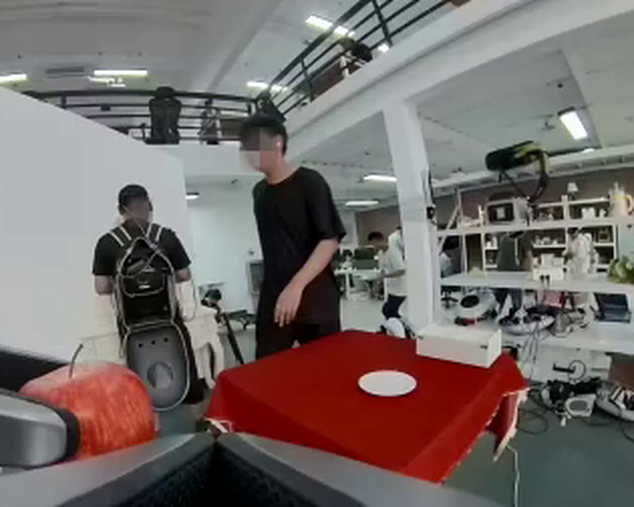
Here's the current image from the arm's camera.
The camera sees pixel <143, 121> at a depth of 4.03 m.
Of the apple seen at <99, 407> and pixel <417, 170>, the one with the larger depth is pixel <417, 170>.
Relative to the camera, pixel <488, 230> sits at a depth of 2.49 m.
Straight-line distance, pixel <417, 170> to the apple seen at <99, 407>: 3.03 m.
